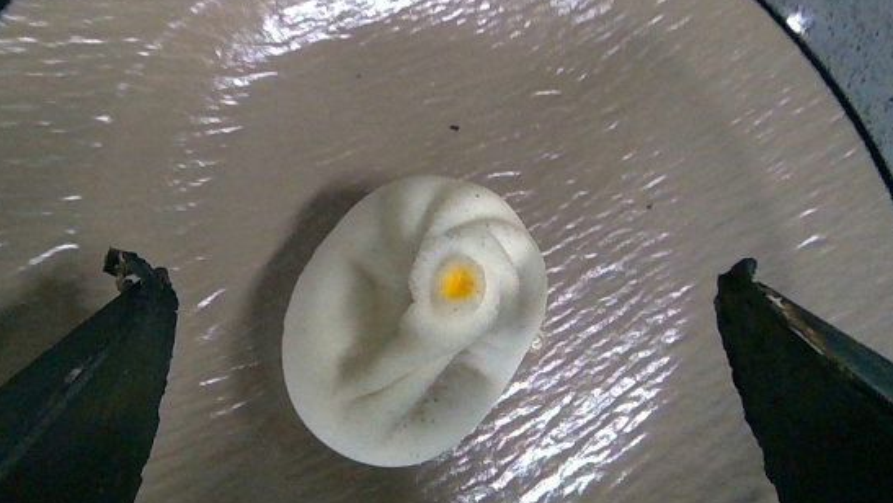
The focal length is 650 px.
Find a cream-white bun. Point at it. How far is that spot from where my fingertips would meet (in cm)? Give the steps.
Where the fingertips would meet: at (437, 293), depth ≈ 10.2 cm
Cream-white bun: at (415, 319), depth ≈ 11.0 cm
Ahead = object depth − fingertip depth = 11.0 − 10.2 = 0.8 cm
Right of the fingertips ≈ -0.3 cm
Down from the fingertips ≈ 0.6 cm
Distance = √(ahead² + right² + down²) = √(0.8² + (-0.3)² + 0.6²) = 1.0 cm
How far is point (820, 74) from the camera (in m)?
0.168
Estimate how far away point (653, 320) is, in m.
0.149
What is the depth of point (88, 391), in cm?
7.4
